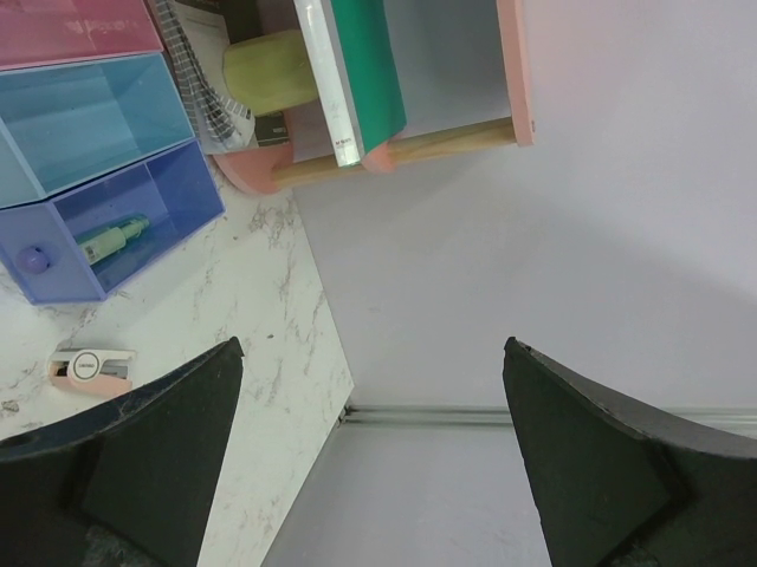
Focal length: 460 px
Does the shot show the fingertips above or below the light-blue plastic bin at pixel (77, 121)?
Below.
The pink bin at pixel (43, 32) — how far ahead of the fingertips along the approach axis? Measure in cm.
31.7 centimeters.
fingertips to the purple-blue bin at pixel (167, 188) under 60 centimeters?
Yes.
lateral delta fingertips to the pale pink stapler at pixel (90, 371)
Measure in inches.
Left 8.7 inches.
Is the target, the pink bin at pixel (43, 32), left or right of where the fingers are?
Left.
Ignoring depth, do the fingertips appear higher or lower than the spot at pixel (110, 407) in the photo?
Higher.
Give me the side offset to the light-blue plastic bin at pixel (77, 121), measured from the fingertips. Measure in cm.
Left 25.0 centimeters.
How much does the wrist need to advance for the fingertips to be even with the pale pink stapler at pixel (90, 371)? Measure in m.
0.101 meters.
